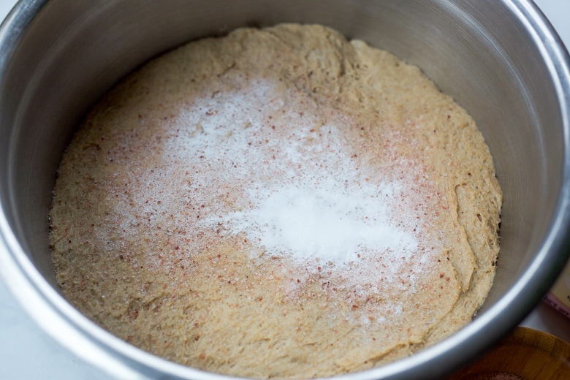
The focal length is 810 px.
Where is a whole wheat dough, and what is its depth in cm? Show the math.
Location: (277, 207)
Edge pixels: (54, 203), (500, 207)
Size in pixels = sqrt((500 - 54)^2 + (207 - 203)^2) = 446 px
Physical size ≈ 19.5 cm
Distance from the camera = focal length * physical size / size in pixels = 810 * 19.5 / 446 = 35.4 cm
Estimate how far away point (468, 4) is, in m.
0.361
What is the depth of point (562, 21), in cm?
42.5
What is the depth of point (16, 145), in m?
0.333
